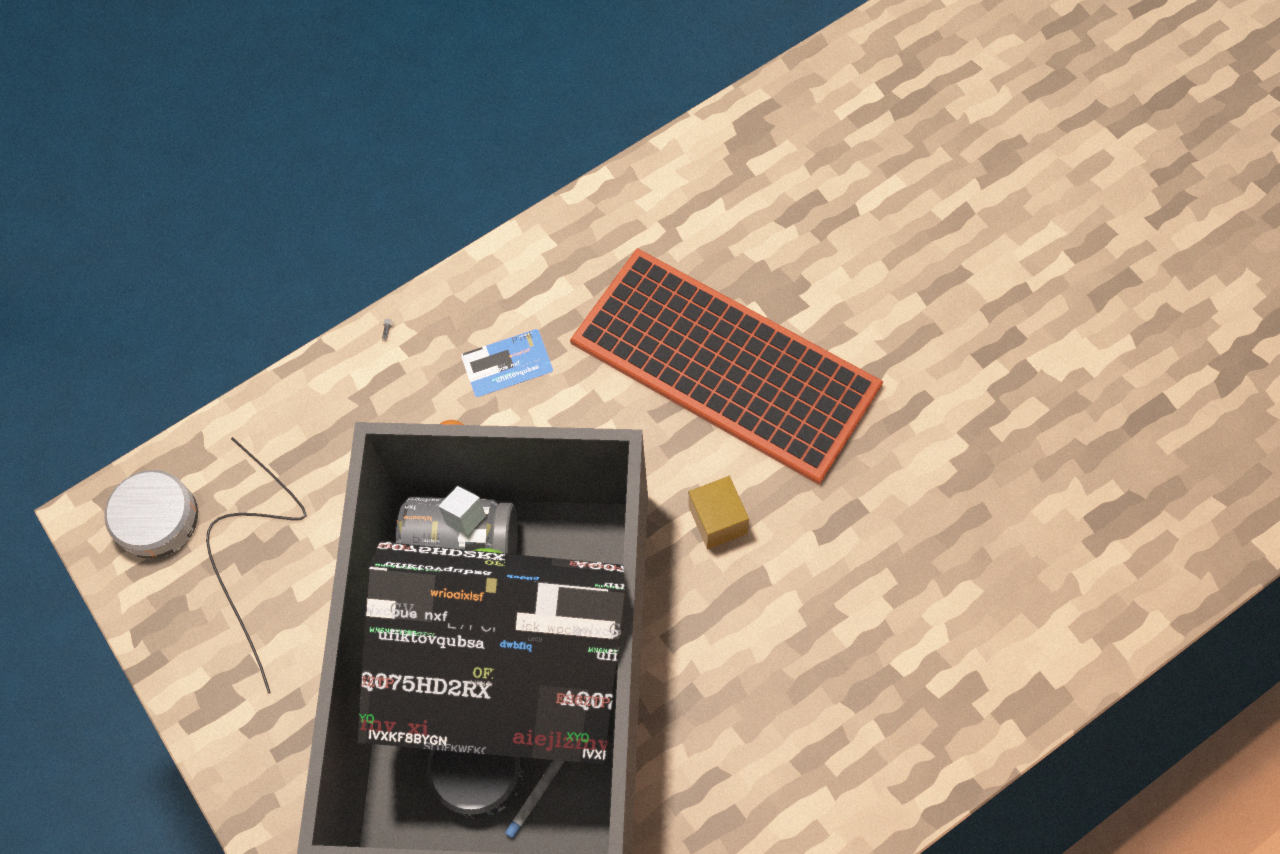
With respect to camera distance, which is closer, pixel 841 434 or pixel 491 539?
pixel 491 539

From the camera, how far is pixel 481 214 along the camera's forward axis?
252.7cm

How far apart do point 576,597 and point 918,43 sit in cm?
83.6

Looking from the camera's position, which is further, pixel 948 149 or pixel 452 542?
pixel 948 149

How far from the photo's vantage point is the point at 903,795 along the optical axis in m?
1.287

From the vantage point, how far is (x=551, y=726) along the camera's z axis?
3.860ft

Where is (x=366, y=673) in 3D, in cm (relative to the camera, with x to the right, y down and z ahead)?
(-22.6, 20.4, 115.9)

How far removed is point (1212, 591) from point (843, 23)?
757 millimetres

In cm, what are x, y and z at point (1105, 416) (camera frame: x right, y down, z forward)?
(47.3, -1.1, 142.7)

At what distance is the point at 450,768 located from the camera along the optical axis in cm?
127.4

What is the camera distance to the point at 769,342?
4.786 feet

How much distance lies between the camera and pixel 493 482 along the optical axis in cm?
136.5

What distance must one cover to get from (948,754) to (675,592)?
297 millimetres

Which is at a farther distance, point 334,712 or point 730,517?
point 730,517

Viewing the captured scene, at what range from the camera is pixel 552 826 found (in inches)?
50.58

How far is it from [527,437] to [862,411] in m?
0.368

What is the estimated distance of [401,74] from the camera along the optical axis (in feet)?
8.711

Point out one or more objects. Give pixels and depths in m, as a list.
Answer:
- cube (462, 510): 1.293 m
- pen (533, 798): 1.286 m
